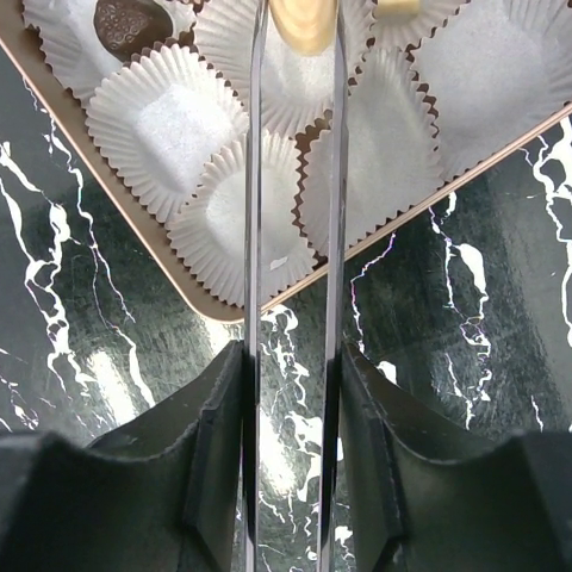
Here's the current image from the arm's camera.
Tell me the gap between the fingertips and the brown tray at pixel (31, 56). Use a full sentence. From the end effector fingertips to the brown tray it is 173 millimetres.
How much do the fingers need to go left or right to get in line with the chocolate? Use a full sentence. To line the gripper up with the chocolate, it needs to move 75 millimetres left.
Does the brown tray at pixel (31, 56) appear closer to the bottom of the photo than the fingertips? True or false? False.
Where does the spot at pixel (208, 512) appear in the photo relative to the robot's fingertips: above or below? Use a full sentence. The spot at pixel (208, 512) appears below the robot's fingertips in the photo.
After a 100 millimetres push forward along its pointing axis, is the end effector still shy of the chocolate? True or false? true
